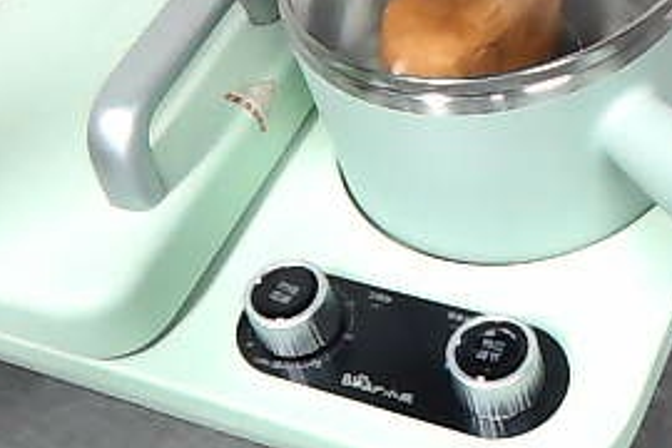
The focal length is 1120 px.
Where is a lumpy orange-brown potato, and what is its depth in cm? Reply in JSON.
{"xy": [474, 11], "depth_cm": 39.7}
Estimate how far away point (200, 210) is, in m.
0.44
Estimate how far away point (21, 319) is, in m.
0.43
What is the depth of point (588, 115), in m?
0.38
